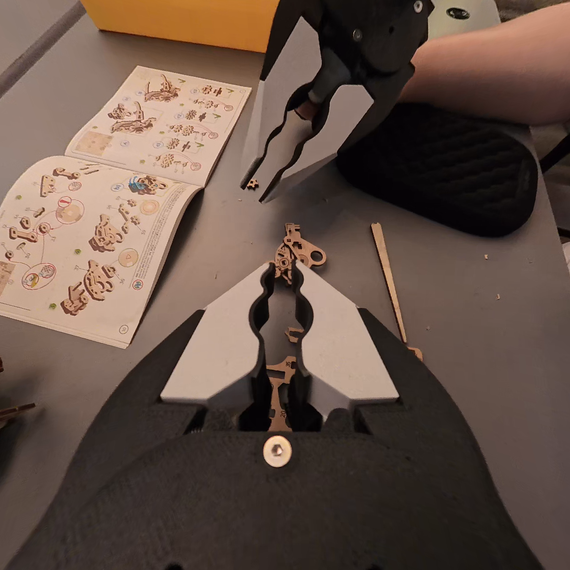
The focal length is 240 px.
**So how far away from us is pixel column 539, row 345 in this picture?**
18.1 cm

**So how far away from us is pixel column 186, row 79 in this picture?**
28.0 cm

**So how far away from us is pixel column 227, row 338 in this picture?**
8.3 cm

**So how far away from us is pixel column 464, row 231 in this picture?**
21.6 cm

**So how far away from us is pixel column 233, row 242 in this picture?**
20.4 cm

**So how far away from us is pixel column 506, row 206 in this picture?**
20.4 cm

